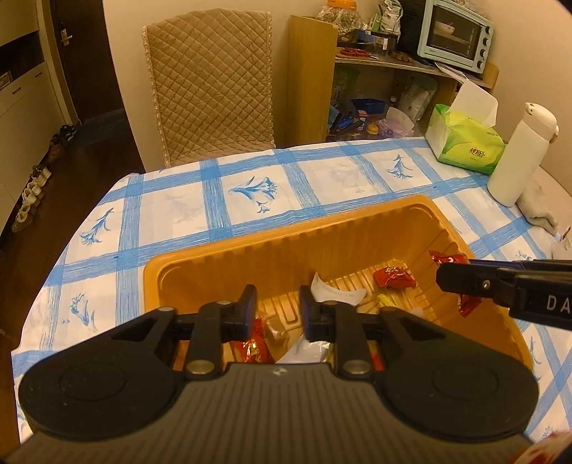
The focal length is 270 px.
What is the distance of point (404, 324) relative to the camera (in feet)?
0.273

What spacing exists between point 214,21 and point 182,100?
0.303 m

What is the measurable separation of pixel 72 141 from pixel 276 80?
2174 millimetres

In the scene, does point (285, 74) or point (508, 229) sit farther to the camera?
point (285, 74)

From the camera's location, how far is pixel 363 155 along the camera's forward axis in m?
0.403

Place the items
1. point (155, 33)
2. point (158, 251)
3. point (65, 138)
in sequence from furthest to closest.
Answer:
point (65, 138) → point (155, 33) → point (158, 251)

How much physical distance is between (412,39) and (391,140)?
73.7 cm

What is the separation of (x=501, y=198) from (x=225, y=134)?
2.950 ft

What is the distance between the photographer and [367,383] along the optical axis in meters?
0.054

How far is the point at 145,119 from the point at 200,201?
96.9 cm

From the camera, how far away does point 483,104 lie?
1.074 feet

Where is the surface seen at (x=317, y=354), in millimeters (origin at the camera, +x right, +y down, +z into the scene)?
(29, 98, 184)

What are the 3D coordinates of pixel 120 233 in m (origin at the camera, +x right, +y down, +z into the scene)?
(-0.197, 0.010, 0.288)

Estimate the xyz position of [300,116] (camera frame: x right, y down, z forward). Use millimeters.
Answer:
(86, -453, 1036)

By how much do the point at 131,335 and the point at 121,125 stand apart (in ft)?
8.562

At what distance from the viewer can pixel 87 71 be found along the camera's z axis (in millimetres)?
1796

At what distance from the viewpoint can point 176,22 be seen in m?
0.617

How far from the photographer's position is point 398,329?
0.076 metres

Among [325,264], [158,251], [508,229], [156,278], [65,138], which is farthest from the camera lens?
[65,138]

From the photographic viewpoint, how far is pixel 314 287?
0.227 metres

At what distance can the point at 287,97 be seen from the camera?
43.93 inches

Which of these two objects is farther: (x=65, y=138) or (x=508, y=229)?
(x=65, y=138)

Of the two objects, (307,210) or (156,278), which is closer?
(156,278)
